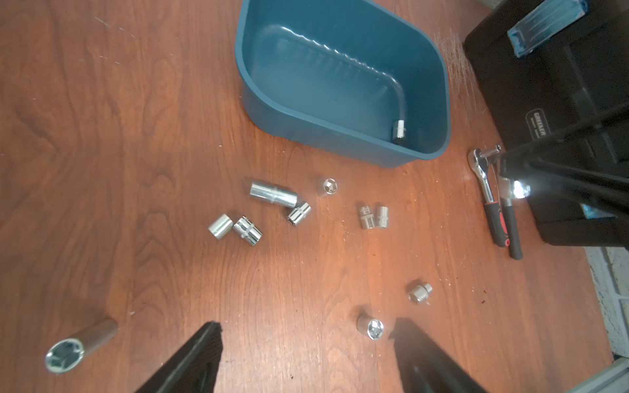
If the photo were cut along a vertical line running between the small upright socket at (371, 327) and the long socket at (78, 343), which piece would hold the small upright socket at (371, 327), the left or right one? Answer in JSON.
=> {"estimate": "right"}
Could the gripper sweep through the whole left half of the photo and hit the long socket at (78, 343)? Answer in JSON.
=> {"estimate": "yes"}
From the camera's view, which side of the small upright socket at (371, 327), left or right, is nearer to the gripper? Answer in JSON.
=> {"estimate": "left"}
